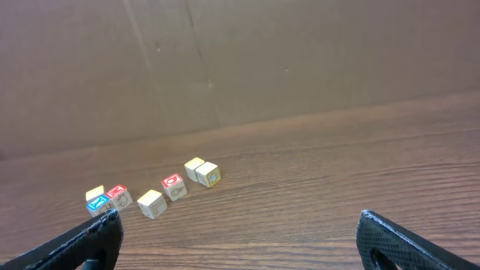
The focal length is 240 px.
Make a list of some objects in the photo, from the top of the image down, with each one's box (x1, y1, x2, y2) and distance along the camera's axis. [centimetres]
- wooden letter block: [184, 158, 205, 182]; 44.9 cm
- wooden letter block: [196, 162, 221, 188]; 41.9 cm
- wooden letter block: [162, 174, 188, 201]; 41.0 cm
- wooden letter block: [105, 184, 133, 211]; 42.1 cm
- wooden letter block: [86, 185, 104, 203]; 43.5 cm
- wooden letter block: [137, 190, 167, 219]; 37.8 cm
- wooden letter block: [87, 194, 115, 217]; 40.1 cm

